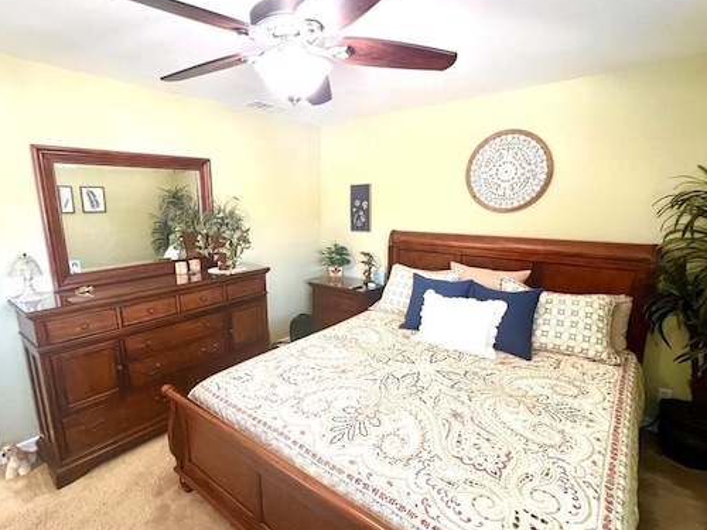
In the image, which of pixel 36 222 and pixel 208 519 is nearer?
pixel 208 519

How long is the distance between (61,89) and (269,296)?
2.25m

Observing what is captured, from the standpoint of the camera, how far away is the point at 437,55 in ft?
4.79

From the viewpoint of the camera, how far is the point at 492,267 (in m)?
3.00

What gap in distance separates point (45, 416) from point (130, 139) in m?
1.86

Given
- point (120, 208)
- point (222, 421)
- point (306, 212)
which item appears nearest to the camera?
point (222, 421)

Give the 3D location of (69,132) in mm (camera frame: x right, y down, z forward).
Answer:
(-1816, -847, 2272)

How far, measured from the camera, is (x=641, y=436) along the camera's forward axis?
2.58 m

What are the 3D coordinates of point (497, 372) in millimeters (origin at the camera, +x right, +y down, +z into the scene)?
(768, 583, 2032)

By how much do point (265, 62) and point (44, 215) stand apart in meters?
1.86

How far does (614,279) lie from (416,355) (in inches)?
57.5

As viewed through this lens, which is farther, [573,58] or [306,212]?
[306,212]

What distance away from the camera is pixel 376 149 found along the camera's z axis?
3.63m

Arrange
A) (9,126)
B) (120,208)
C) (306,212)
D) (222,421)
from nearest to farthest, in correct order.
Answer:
(222,421) → (9,126) → (120,208) → (306,212)

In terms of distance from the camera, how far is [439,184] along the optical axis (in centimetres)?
331

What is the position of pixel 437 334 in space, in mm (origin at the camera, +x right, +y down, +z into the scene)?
(536, 452, 2422)

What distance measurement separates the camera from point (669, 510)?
1981 millimetres

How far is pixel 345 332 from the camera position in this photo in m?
2.63

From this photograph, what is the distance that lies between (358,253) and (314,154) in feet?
3.87

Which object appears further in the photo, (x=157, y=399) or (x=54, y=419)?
(x=157, y=399)

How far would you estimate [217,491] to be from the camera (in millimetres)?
1798

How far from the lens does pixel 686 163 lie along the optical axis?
2386 mm

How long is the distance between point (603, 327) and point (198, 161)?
121 inches
